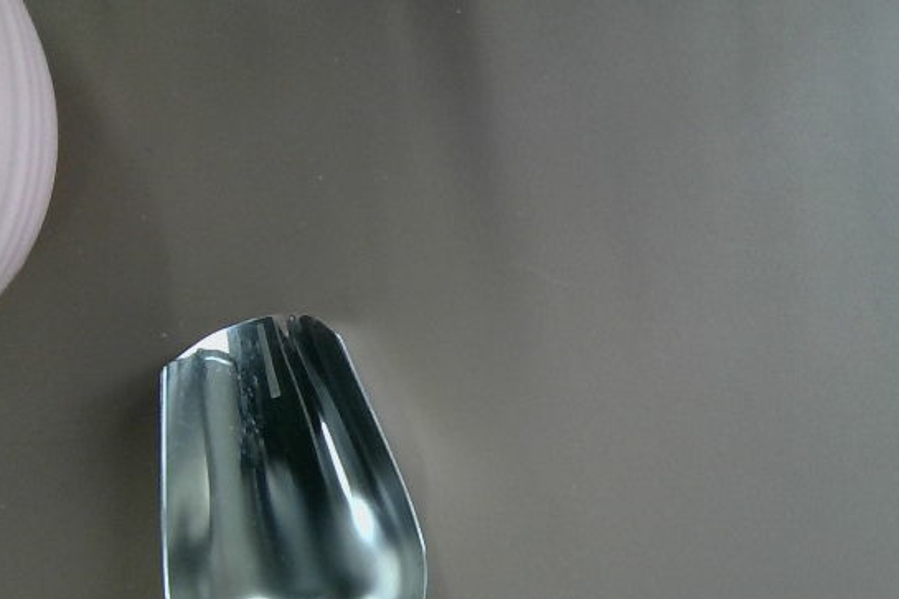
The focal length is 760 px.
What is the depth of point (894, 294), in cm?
31.2
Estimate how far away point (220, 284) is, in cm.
30.5
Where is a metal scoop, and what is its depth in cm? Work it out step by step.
Position in the image: (289, 515)
Endpoints: (162, 551), (425, 544)
Apparent span = sqrt((425 - 162)^2 + (551 - 544)^2) = 263 px
Real span ≈ 9.7 cm
Distance from the camera = focal length * real span / apparent span = 760 * 9.7 / 263 = 28.0 cm
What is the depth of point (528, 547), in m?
0.32
